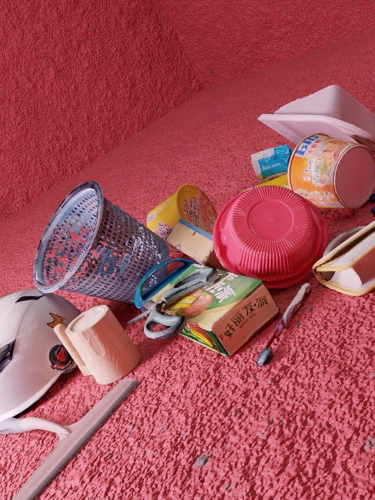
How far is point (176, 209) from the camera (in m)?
1.36
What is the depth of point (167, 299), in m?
0.99
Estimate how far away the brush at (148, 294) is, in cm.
120.6
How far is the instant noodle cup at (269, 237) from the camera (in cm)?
104.7
